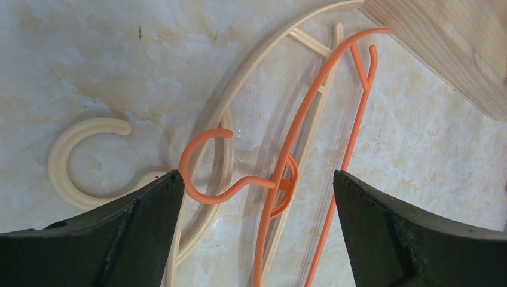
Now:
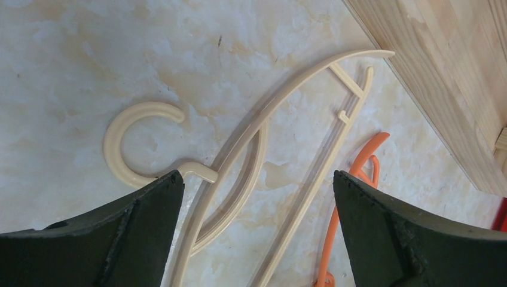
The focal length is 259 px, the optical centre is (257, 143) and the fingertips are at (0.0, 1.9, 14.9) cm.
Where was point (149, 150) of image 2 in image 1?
[94, 172]
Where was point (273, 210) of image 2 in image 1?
[256, 197]
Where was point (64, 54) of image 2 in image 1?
out of view
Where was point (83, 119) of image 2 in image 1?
[4, 158]
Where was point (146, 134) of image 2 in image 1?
[85, 156]
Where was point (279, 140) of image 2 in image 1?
[244, 124]
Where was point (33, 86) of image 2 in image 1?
out of view
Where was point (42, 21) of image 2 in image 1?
out of view
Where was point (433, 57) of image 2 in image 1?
out of view
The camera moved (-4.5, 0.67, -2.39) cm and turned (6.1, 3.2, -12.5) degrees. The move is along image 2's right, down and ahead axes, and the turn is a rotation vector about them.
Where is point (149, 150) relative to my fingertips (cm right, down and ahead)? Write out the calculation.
In image 1: (94, 172)
Lens distortion: small
Corrected for the turn = (94, 172) rotated by (-6.1, -3.2, 12.5) degrees = (66, 162)
Shift in x = 66 − 149 = -83 px
Pixels from centre = 66 − 257 = -191 px
Depth = (focal length × move right − pixels from centre × move ahead) / shift = (259 × (-4.5) − (-191) × (-2.39)) / (-83) = (-1165.5 − 456.49) / (-83) = -1621.99 / (-83) = 19.5 cm
Right of the camera = (x − centre x) × depth / focal length = (149 − 257) × 19.5 / 259 = -8.1 cm
Down from the camera = (y − centre y) × depth / focal length = (150 − 143) × 19.5 / 259 = 0.5 cm
Offset = (right, down, depth) − fingertips = (-8.1, 0.5, 19.5) − (0.0, 1.9, 14.9) = (-8.1, -1.4, 4.6) cm
Between the fingers? no
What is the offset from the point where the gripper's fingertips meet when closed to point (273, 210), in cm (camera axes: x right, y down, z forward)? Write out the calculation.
In image 1: (256, 197)
Lens distortion: small
Corrected for the turn = (256, 197) rotated by (-6.1, -3.2, 12.5) degrees = (226, 223)
Shift in x = 226 − 273 = -47 px
Pixels from centre = 226 − 257 = -31 px
Depth = (focal length × move right − pixels from centre × move ahead) / shift = (259 × (-4.5) − (-31) × (-2.39)) / (-47) = (-1165.5 − 74.09) / (-47) = -1239.59 / (-47) = 26.4 cm
Right of the camera = (x − centre x) × depth / focal length = (273 − 257) × 26.4 / 259 = 1.6 cm
Down from the camera = (y − centre y) × depth / focal length = (210 − 143) × 26.4 / 259 = 6.8 cm
Offset = (right, down, depth) − fingertips = (1.6, 6.8, 26.4) − (0.0, 1.9, 14.9) = (1.6, 4.9, 11.5) cm
Between the fingers? no
